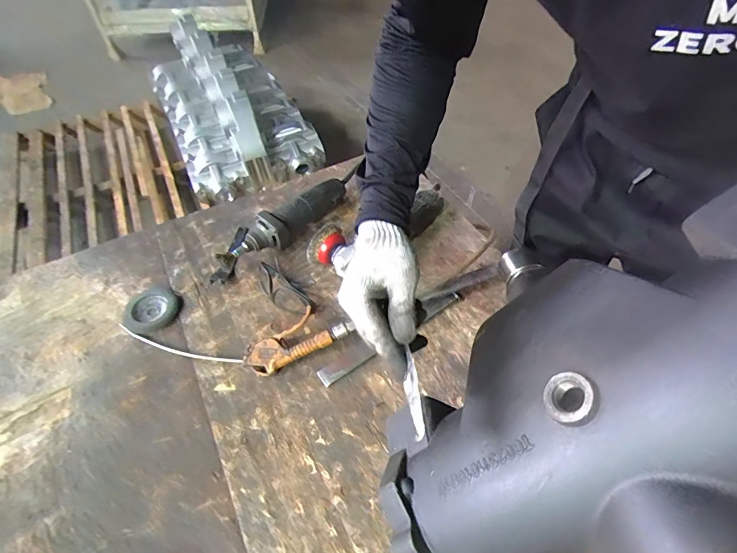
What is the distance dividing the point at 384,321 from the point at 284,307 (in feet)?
1.20

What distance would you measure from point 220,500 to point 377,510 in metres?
0.20

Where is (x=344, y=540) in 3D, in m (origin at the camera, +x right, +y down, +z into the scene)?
(-0.029, 0.317, 0.476)

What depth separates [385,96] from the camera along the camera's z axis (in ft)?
1.34

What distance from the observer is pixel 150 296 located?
71.0 centimetres

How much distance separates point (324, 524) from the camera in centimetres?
48.6

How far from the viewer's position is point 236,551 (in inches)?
18.54

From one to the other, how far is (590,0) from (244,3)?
7.265 feet

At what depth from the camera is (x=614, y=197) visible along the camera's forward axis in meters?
0.52

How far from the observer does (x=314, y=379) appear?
1.972 feet

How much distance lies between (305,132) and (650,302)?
1.24 metres

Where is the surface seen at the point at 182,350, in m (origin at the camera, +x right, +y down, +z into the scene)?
(-0.300, 0.120, 0.639)

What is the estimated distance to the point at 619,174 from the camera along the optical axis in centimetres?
50.1

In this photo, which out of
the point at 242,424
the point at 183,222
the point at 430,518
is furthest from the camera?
the point at 183,222

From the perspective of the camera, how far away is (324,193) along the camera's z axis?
2.591 ft

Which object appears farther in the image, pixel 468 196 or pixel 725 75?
pixel 468 196

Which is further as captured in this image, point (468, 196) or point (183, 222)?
point (468, 196)

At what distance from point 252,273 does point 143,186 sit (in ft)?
3.67

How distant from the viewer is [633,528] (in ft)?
0.87

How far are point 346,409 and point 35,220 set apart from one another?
1668mm

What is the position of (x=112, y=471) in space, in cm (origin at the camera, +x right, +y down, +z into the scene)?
(-34.3, 26.1, 53.0)

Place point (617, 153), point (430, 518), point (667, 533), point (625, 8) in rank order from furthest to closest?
point (617, 153)
point (430, 518)
point (667, 533)
point (625, 8)

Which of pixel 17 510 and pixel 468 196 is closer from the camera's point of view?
pixel 17 510
